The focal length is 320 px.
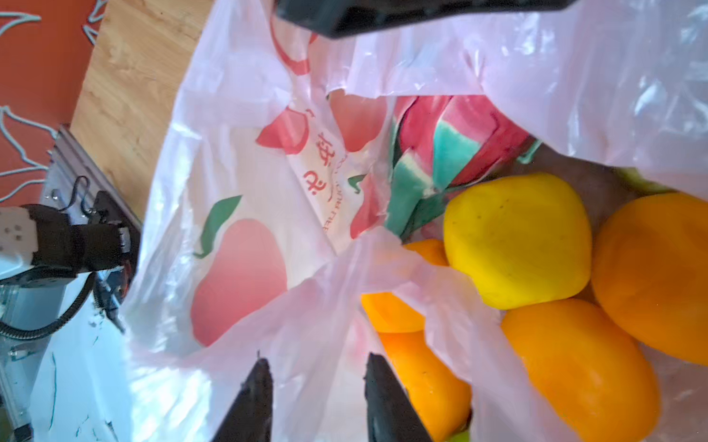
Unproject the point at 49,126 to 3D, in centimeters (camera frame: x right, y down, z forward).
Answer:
(-59.4, -17.1, 55.3)

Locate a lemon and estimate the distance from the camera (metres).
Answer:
(517, 236), 0.173 metres

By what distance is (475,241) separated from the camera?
0.18 meters

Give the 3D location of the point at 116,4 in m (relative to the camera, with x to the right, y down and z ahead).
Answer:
(-0.402, -0.341, 0.476)

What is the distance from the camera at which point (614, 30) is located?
11.9 centimetres

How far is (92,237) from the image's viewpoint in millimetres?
399

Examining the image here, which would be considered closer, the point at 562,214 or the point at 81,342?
the point at 562,214

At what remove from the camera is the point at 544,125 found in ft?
0.52

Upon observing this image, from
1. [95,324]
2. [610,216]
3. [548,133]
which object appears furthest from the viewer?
[95,324]

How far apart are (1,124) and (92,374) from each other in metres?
0.44

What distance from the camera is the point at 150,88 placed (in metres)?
0.43

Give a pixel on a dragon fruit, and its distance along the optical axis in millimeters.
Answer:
[458, 132], 192 millimeters

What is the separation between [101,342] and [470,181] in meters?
0.59

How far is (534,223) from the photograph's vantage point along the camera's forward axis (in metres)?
0.17

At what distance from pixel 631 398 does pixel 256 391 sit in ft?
0.62

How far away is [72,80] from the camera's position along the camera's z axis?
1.783 feet

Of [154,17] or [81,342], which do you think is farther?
[81,342]

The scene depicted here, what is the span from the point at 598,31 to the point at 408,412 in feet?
0.45

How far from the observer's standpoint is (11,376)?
2.133 feet
